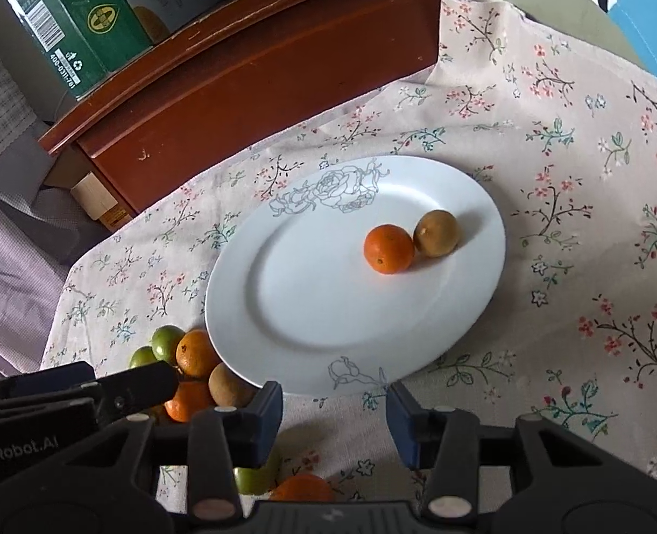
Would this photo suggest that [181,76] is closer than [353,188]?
No

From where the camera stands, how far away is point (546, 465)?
6.1 cm

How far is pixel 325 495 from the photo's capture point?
159mm

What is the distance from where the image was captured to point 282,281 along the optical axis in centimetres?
28.1

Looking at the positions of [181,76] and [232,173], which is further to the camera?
[232,173]

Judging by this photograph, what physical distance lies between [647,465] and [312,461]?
16.9 centimetres

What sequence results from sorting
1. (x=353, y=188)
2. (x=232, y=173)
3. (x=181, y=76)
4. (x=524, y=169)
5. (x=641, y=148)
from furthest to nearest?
1. (x=232, y=173)
2. (x=181, y=76)
3. (x=353, y=188)
4. (x=524, y=169)
5. (x=641, y=148)

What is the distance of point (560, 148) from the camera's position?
0.261 m

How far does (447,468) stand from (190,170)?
43.9cm

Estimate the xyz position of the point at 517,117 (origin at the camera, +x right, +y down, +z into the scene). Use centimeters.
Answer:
(16.1, -13.1, 30.1)

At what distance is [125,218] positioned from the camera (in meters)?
0.615

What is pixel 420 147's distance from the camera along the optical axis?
322 mm

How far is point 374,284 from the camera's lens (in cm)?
24.8

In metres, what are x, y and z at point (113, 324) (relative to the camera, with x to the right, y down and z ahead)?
(-0.213, 0.054, 0.354)

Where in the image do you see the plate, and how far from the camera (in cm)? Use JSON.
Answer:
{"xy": [240, 322], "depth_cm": 25.9}

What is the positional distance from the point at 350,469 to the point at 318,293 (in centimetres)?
11.6

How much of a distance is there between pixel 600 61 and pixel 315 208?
24.1 cm

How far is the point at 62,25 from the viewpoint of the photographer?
277 mm
